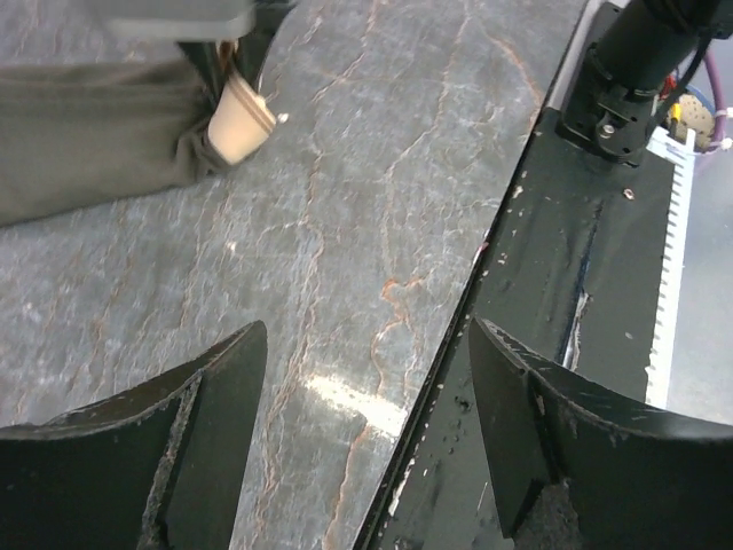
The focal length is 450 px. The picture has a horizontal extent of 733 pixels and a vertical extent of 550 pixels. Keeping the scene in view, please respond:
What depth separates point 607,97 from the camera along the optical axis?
0.353 meters

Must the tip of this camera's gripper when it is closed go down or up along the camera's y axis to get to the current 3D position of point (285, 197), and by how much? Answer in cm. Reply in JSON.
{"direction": "up", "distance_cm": 6.5}

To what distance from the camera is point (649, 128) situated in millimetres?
344

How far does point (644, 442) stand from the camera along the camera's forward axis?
5.4 cm

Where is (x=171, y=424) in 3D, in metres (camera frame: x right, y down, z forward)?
(-0.036, 0.026, 0.080)

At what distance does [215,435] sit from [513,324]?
0.643ft

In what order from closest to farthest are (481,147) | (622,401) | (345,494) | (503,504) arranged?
1. (622,401)
2. (503,504)
3. (345,494)
4. (481,147)

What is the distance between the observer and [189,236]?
23.7 centimetres

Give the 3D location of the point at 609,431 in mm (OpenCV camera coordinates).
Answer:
(34, 22, 64)

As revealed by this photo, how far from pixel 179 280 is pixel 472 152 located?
0.207m

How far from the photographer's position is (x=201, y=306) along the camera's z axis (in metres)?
0.223

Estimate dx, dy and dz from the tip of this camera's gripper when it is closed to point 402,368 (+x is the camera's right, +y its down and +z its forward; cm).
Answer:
(1.7, 2.9, 8.4)

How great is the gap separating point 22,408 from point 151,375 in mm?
51

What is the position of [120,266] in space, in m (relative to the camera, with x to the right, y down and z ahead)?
(-0.125, -0.005, 0.221)

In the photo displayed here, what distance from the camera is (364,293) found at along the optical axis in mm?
246

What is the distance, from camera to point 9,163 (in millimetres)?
218

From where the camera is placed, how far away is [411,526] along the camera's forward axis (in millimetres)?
202

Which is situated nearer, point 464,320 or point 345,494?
point 345,494

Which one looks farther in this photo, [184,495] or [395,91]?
[395,91]

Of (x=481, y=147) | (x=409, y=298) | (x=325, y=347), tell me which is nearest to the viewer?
(x=325, y=347)

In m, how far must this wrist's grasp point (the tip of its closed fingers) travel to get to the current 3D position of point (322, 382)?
0.082

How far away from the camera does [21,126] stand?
22.4cm

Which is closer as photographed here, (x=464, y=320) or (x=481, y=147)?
(x=464, y=320)

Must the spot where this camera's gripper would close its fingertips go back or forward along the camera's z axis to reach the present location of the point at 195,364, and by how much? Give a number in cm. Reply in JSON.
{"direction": "back", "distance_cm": 4.5}

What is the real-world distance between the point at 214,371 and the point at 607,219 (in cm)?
29.3

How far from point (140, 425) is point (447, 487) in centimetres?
17.7

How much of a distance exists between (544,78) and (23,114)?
0.358 m
